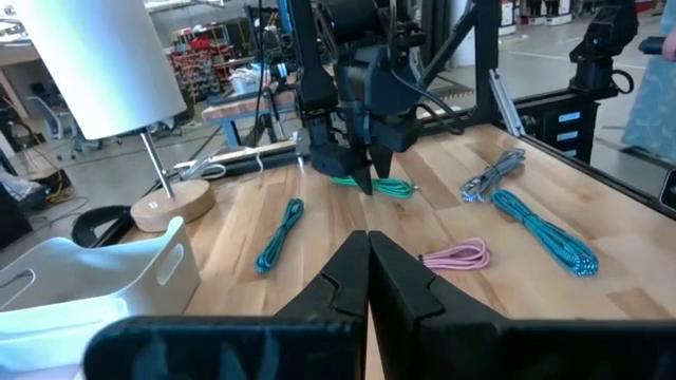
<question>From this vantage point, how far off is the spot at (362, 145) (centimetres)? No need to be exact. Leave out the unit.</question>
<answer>49</answer>
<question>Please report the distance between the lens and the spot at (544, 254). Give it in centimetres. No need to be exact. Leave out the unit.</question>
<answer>35</answer>
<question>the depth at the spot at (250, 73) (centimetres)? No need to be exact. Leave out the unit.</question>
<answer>205</answer>
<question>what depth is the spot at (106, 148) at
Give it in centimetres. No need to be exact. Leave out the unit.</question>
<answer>514</answer>
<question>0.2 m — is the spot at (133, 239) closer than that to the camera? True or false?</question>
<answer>false</answer>
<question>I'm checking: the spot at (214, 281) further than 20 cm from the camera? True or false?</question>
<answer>true</answer>
